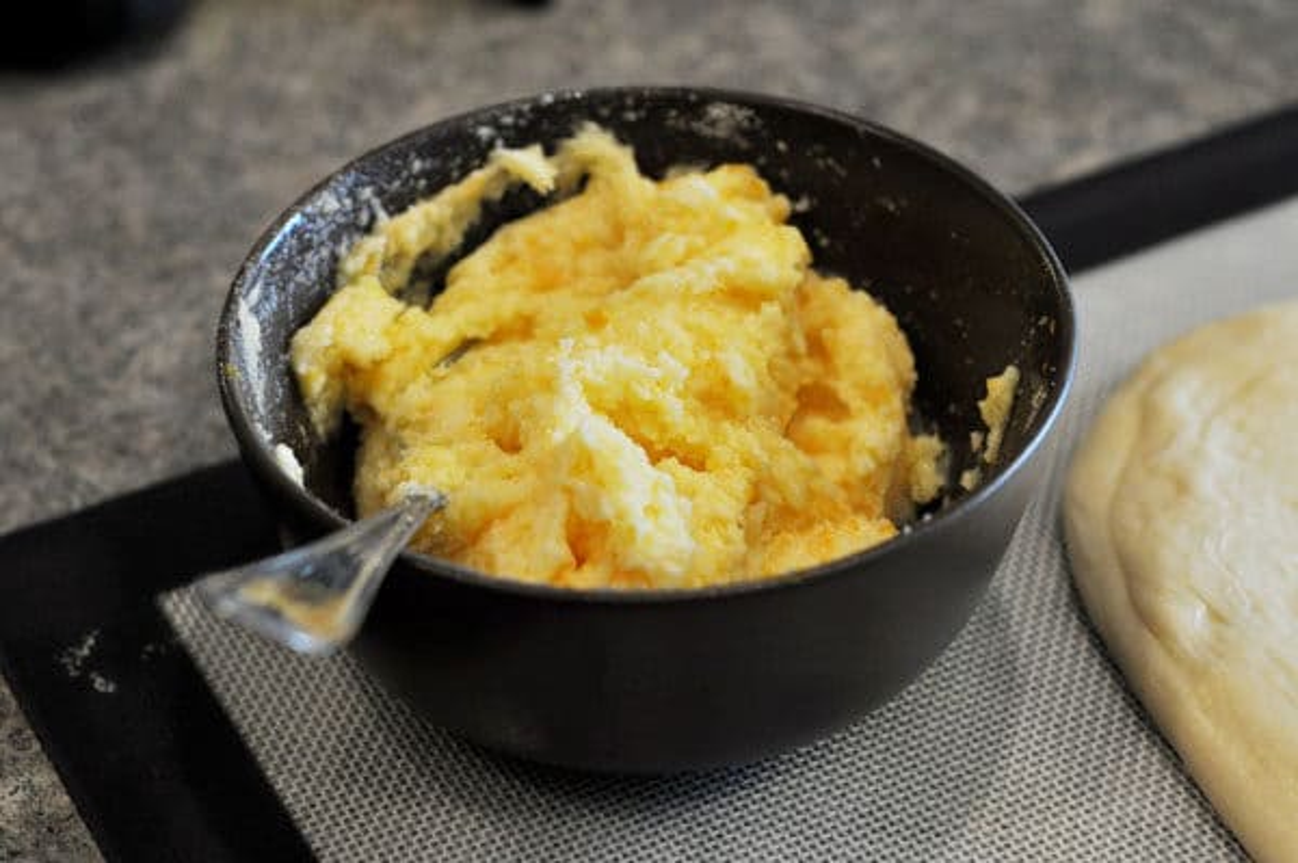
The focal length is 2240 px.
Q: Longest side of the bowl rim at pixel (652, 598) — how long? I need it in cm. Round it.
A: Approx. 15 centimetres
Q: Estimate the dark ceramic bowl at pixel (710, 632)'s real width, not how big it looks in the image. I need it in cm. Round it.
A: Approx. 15 centimetres
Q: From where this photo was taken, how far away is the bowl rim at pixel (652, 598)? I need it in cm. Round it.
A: Approx. 38 centimetres
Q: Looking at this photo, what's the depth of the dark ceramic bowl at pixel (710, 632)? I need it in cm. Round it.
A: Approx. 39 centimetres
